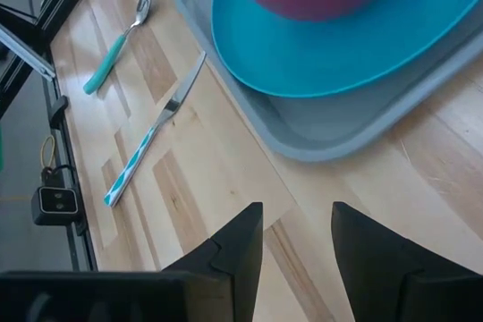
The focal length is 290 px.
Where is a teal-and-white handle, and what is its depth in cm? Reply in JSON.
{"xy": [114, 193], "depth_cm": 37.5}
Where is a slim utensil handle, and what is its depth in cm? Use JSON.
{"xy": [96, 80], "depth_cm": 46.3}
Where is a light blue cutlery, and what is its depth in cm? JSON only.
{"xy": [173, 104], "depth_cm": 36.1}
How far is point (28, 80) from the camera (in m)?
0.656
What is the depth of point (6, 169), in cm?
287.6
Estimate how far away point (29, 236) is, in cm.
235.5
